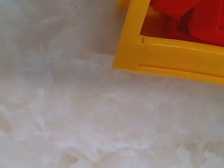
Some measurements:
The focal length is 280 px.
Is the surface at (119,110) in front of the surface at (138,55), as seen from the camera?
no
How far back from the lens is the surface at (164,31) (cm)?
22.7
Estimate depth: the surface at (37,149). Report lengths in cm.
20.5
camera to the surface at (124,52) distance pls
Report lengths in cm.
18.5
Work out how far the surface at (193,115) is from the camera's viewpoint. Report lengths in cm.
23.1
